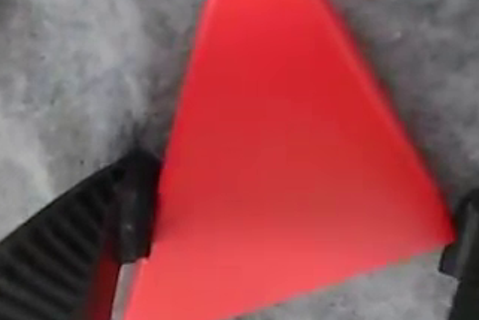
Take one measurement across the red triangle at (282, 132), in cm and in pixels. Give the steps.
Real size: about 4.0 cm
Edge pixels: (179, 106), (424, 168)
Size in pixels = sqrt((424 - 179)^2 + (168 - 106)^2) = 253 px
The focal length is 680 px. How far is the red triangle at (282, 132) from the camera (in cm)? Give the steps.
Depth = focal length * real size / size in pixels = 680 * 4.0 / 253 = 10.8 cm
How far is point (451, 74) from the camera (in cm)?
10.2
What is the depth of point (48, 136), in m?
0.114
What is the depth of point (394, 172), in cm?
10.7
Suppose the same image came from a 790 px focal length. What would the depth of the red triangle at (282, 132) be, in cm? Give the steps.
Depth = focal length * real size / size in pixels = 790 * 4.0 / 253 = 12.5 cm
